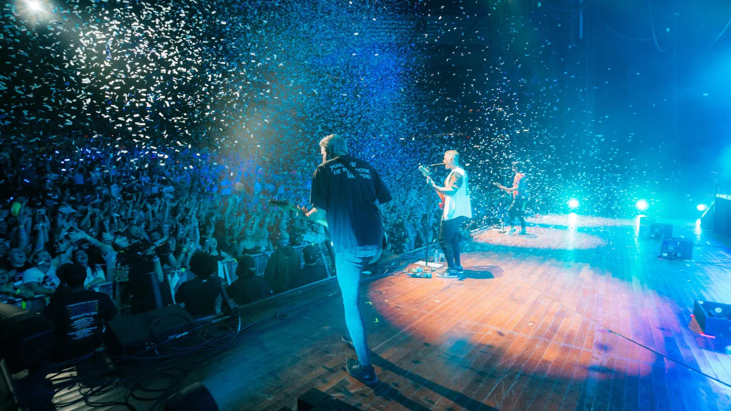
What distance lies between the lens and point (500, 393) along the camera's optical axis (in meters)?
2.04

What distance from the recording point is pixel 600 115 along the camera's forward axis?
38.7 feet

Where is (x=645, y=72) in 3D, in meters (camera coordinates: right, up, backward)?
(9.22, 4.37, -10.62)

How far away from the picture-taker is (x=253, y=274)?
383cm

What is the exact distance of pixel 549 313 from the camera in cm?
344

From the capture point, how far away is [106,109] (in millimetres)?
8820

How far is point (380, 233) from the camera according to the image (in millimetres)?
2127

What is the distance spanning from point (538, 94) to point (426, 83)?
4.09 m

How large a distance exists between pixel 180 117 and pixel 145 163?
3255mm

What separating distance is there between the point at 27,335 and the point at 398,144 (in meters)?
11.2

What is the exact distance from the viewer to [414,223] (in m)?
7.50

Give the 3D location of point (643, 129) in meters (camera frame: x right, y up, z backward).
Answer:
(10.37, 2.82, -12.05)

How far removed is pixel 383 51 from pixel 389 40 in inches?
34.1

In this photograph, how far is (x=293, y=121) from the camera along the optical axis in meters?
10.8

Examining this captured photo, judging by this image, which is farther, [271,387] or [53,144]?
[53,144]

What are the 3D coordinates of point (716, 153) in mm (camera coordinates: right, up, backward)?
(11938, 1779, -10984)

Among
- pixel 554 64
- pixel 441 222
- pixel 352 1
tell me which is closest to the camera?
pixel 441 222

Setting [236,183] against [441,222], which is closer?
[441,222]

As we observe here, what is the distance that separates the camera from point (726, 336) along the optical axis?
276cm

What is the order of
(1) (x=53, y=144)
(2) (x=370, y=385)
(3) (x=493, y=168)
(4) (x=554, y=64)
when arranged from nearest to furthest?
(2) (x=370, y=385) → (1) (x=53, y=144) → (4) (x=554, y=64) → (3) (x=493, y=168)

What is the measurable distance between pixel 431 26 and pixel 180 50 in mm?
6404

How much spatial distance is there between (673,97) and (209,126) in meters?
15.2

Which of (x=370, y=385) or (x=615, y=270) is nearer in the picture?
(x=370, y=385)
